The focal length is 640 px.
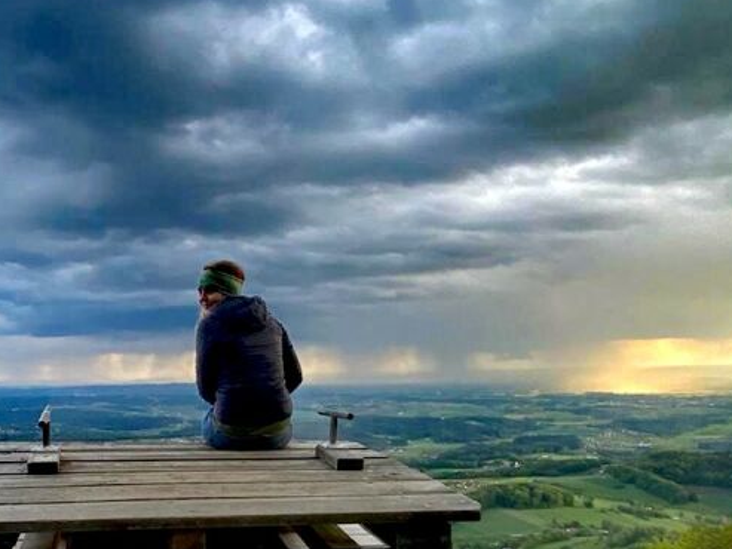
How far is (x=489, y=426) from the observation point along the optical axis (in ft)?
265

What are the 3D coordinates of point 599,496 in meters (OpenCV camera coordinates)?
(17.69, 19.19, 56.62)

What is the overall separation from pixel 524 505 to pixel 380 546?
51.6 metres

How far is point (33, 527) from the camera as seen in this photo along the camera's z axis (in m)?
2.49

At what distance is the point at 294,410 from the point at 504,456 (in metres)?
63.7

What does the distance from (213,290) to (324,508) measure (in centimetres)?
257

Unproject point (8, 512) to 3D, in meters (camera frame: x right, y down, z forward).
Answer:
(-1.75, 1.19, 2.64)

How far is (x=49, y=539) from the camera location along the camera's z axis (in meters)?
3.08

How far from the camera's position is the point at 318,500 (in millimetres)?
3350

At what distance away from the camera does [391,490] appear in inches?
146

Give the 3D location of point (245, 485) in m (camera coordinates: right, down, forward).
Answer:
(-0.74, 1.31, 3.61)

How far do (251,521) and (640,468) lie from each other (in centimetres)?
6549

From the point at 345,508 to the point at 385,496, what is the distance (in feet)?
1.16

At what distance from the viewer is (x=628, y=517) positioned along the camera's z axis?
49940mm

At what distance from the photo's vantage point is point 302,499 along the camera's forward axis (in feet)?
11.0

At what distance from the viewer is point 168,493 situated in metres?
3.29

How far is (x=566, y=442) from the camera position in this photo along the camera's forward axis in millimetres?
77675

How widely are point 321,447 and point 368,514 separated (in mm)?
1654
